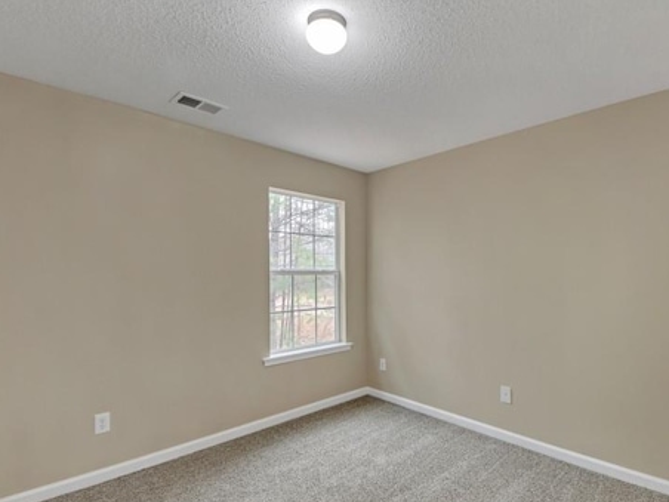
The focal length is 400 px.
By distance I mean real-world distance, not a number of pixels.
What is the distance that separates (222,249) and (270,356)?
3.29 feet

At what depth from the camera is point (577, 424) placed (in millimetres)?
2559

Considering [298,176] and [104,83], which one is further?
[298,176]

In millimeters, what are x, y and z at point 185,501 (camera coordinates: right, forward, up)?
(-847, 2397, -1455)

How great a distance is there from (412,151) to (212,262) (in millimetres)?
1947

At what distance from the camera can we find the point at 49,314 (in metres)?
2.59

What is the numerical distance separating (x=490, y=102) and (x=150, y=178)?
7.75 feet

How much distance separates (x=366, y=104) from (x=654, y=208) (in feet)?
6.24

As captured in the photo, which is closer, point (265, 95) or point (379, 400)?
point (265, 95)

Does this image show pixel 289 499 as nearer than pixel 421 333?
Yes

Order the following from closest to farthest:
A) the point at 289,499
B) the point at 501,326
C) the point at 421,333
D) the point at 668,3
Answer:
the point at 668,3 → the point at 289,499 → the point at 501,326 → the point at 421,333

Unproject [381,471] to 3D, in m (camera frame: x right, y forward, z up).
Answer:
(0.32, 2.62, -1.47)

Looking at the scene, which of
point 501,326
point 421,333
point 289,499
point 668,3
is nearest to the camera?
point 668,3

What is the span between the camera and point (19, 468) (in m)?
2.45

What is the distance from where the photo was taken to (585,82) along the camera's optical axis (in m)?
2.22

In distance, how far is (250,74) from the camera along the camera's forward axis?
2.37 metres

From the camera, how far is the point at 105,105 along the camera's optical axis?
2.84 metres

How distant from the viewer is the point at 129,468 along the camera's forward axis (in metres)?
2.78

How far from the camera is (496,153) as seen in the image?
3.16 metres

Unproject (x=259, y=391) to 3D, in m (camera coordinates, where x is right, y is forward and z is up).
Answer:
(-0.61, 3.46, -1.19)

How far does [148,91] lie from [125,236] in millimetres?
941

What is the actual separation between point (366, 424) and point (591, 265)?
2204 mm

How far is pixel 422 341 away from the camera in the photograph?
370cm
